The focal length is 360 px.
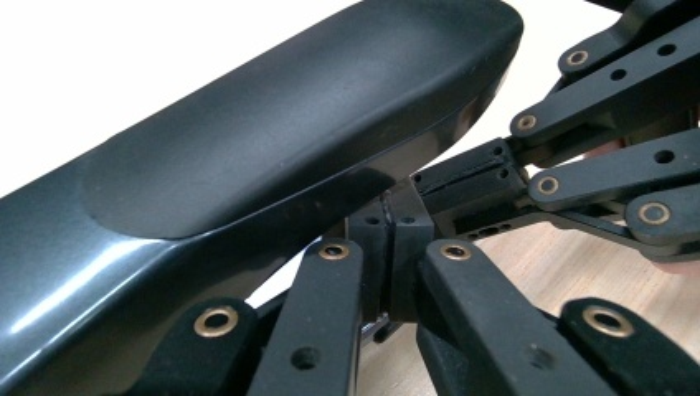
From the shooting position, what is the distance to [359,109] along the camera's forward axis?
0.07m

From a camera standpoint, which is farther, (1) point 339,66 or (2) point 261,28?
(2) point 261,28

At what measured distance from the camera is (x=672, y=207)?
0.247ft

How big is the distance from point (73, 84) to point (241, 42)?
106 millimetres

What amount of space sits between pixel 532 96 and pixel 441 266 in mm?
191

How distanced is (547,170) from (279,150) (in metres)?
0.07

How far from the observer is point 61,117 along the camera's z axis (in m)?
0.20

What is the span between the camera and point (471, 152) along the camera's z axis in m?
0.12

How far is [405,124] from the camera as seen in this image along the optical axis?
0.227 feet

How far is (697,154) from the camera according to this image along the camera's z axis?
0.08m

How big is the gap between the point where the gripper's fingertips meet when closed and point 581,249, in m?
0.10

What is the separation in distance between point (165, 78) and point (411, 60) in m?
0.20

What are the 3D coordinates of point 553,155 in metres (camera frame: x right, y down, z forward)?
(0.063, -0.013, 0.110)

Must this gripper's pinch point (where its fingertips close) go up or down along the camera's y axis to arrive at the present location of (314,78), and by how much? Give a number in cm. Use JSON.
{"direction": "up", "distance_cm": 2.5}

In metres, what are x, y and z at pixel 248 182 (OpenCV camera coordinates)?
(-0.017, -0.003, 0.061)

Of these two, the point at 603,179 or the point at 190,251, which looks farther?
the point at 603,179

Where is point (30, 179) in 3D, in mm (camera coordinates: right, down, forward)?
(-152, -9, 170)

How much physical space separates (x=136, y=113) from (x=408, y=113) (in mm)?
190

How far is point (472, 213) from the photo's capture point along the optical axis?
0.371ft

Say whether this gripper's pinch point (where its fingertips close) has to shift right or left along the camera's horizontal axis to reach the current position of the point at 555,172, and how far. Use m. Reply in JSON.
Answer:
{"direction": "right", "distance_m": 0.044}

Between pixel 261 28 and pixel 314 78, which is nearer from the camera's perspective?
pixel 314 78

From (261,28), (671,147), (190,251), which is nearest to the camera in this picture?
(190,251)

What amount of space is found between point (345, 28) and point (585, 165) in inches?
2.65

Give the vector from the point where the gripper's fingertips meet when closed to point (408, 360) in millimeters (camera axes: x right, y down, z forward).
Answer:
(10, 54, 10)

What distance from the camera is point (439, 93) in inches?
2.71

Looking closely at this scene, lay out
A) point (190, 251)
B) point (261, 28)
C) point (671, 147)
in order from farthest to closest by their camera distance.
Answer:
1. point (261, 28)
2. point (671, 147)
3. point (190, 251)

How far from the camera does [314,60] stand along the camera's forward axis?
0.07 metres
